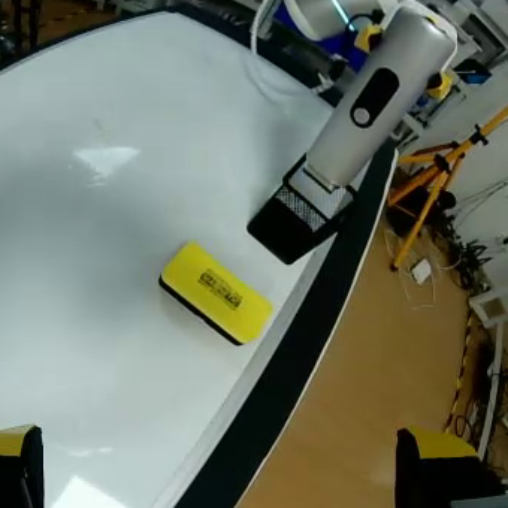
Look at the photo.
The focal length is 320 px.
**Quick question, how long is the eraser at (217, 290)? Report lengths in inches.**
4.5 in.

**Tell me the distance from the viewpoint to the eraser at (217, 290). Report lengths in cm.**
30.2 cm.

